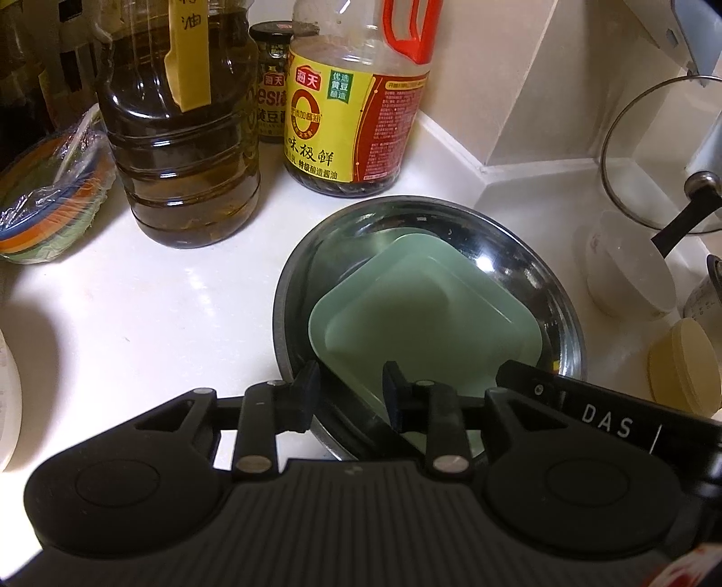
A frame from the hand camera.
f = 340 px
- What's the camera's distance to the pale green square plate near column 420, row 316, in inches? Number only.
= 8.9
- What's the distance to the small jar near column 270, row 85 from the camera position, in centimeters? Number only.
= 26.5
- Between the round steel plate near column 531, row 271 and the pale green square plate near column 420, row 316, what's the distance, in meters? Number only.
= 0.096
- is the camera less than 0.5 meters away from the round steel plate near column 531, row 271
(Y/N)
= Y
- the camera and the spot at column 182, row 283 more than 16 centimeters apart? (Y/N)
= Y
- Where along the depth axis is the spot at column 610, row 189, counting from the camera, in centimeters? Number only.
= 37.3
